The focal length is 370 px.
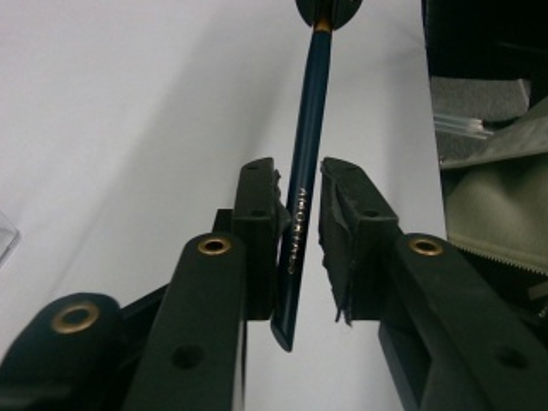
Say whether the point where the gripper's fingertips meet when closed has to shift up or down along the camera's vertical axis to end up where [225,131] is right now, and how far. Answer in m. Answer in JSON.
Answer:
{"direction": "up", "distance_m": 0.060}

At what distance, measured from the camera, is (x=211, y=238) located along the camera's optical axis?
0.080m

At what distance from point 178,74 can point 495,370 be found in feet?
1.089

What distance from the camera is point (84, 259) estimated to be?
0.214 m

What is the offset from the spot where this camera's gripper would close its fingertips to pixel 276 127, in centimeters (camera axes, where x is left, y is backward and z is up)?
(0.7, -18.0, 6.3)

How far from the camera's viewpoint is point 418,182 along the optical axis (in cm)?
26.3

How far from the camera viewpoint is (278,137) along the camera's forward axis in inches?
11.19

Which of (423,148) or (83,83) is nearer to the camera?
(423,148)

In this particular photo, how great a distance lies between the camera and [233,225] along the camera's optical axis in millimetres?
84

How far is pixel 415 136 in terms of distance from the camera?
11.52 inches

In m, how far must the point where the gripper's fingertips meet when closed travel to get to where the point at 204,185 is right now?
0.153

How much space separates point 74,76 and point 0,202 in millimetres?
141

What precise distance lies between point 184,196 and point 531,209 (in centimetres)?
23.5

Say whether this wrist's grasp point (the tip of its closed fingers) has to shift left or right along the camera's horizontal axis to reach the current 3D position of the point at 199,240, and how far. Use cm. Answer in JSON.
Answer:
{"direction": "left", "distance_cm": 2.5}

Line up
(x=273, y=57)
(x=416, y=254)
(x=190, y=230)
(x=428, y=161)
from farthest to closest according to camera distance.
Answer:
(x=273, y=57)
(x=428, y=161)
(x=190, y=230)
(x=416, y=254)

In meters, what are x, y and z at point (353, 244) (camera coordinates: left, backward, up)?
(-0.018, -0.084, -0.009)

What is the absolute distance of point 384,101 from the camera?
12.50 inches

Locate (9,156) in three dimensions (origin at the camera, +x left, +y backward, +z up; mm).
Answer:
(187, -260, 35)

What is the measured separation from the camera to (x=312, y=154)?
10.6 cm

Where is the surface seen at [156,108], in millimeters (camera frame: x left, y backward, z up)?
(95, -299, 78)

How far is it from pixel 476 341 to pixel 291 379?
0.143m

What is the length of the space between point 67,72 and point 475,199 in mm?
357

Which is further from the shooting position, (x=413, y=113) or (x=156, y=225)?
(x=413, y=113)

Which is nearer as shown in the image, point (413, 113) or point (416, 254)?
point (416, 254)

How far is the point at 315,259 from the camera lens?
0.727 feet

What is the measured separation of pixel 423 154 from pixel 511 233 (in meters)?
0.080

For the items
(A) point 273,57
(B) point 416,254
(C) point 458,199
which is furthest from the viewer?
(A) point 273,57
